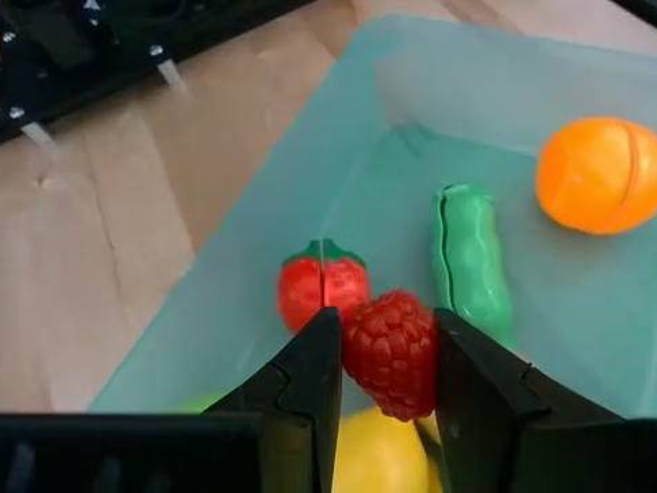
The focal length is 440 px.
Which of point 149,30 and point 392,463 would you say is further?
point 149,30

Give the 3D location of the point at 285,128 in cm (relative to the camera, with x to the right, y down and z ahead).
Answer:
(-2.8, -7.8, 29.5)

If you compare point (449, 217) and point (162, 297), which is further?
point (162, 297)

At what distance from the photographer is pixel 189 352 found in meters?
0.181

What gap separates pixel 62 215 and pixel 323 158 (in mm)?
182

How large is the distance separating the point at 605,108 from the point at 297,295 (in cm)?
17.3

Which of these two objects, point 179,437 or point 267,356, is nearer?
point 179,437

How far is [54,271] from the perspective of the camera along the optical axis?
0.270 meters

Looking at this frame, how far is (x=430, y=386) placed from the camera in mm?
93

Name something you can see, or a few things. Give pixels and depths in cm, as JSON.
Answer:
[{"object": "red raspberry", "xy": [392, 348], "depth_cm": 9.2}, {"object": "strawberry", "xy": [320, 285], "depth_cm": 18.6}, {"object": "green pod", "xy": [472, 267], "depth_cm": 19.0}]

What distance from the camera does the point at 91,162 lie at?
314mm

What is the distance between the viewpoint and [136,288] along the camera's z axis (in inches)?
9.95

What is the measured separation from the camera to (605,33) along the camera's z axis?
0.940 feet

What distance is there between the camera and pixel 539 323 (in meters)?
0.199

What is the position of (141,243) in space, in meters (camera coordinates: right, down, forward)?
(-0.111, -0.002, 0.269)

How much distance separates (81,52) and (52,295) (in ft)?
0.584

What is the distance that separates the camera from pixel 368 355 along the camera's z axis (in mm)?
93

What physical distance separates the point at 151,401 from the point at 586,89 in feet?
0.772
